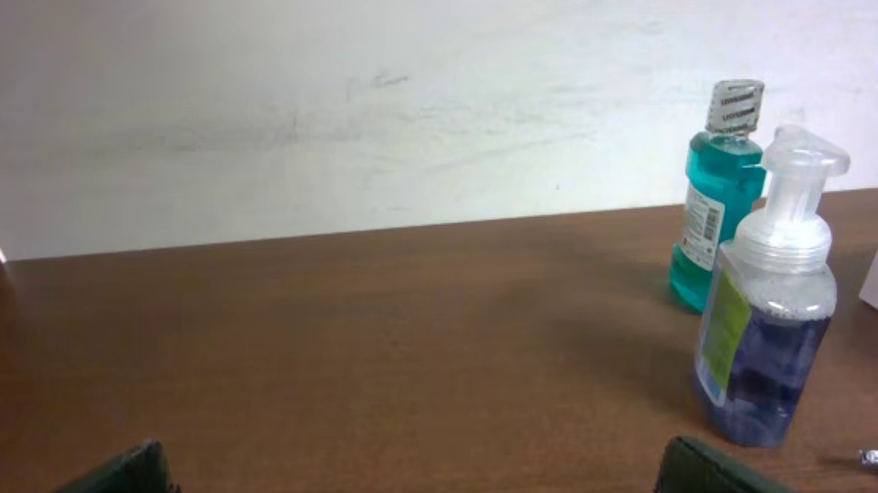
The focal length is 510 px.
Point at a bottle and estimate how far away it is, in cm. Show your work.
Pixel: (772, 301)
Endpoints: (738, 443), (811, 133)
Size in pixels = √((811 − 738)² + (443 − 133)²) = 318 px
True size ≈ 17.9 cm
Depth = focal length × true size ÷ size in pixels = 510 × 17.9 ÷ 318 = 28.7 cm
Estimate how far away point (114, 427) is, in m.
0.366
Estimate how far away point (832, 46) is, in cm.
52.9
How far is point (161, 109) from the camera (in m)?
0.561
